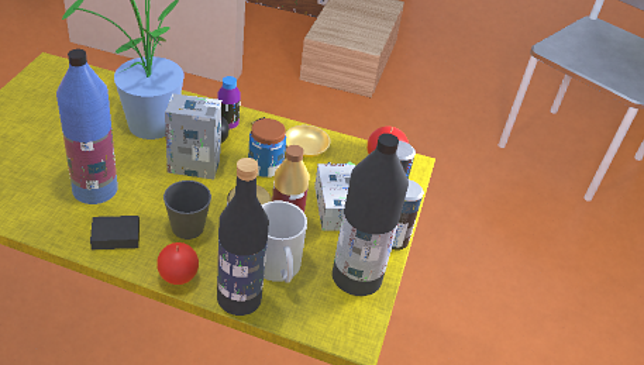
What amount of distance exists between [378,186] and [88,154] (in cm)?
52.4

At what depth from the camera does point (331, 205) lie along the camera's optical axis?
4.233 feet

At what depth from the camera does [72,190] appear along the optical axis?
130.1 centimetres

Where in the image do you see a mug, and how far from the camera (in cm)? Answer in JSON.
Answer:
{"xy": [283, 250], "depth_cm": 116.8}

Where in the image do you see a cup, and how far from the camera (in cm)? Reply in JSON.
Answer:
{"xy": [188, 202], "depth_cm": 128.5}

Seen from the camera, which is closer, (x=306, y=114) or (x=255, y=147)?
(x=255, y=147)

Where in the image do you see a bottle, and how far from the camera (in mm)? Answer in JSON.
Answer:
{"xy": [230, 100], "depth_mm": 1455}

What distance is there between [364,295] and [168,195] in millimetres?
385

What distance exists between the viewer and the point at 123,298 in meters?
2.174

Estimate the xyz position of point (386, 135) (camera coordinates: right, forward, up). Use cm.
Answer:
(9.4, 104.8, 6.8)

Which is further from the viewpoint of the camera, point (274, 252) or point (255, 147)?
point (255, 147)

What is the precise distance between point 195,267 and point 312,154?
39.1 cm

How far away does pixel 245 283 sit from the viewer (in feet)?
3.623

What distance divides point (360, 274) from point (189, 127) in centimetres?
41.7

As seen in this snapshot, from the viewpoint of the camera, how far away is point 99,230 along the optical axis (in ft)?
4.002

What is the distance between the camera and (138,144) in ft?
4.712

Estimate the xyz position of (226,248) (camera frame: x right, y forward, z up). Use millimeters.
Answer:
(-145, 1058, -101)

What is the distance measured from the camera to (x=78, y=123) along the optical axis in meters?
1.162

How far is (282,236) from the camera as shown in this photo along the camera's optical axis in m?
1.269

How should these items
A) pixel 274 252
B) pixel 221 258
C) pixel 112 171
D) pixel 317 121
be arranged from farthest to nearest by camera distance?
pixel 317 121, pixel 112 171, pixel 274 252, pixel 221 258
